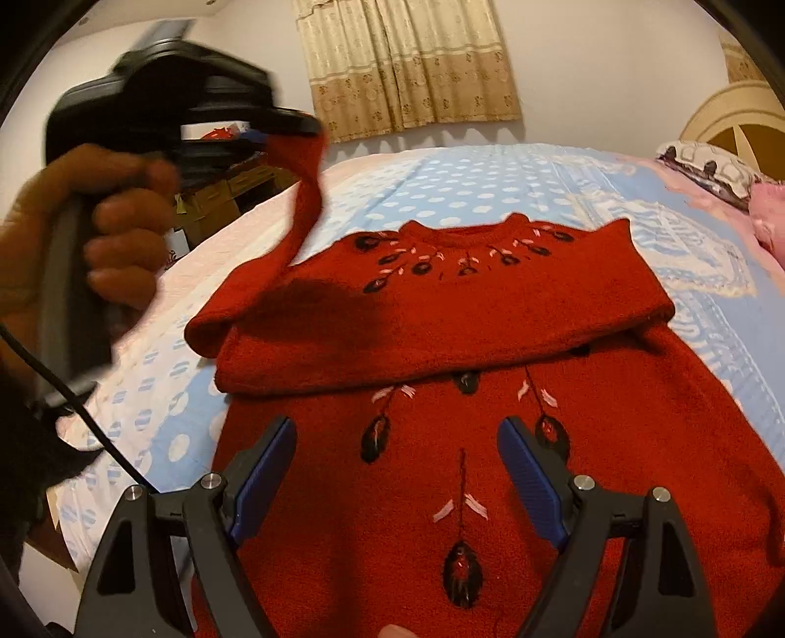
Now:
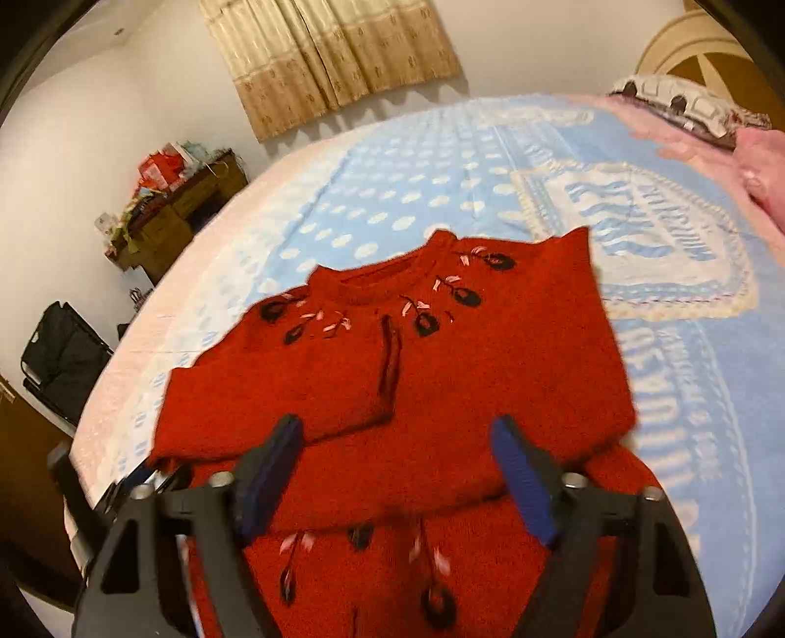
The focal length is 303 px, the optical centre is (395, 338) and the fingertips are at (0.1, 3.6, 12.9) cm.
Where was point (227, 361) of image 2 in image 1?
[314, 271]
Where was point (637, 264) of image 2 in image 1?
[661, 257]
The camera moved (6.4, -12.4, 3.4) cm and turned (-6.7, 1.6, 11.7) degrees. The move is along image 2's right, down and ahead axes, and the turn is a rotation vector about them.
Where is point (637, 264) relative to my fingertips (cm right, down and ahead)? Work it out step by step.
Match in image 1: (661, 257)
Lens distortion: too large to triangulate
Depth ≈ 21.0 cm
Right of the camera ≈ 22.8 cm
Down from the camera ≈ -7.0 cm
Offset = (right, down, depth) - fingertips = (22.8, -7.0, 21.0) - (0.1, 3.6, 12.9) = (22.7, -10.6, 8.1) cm
Between the fingers? no
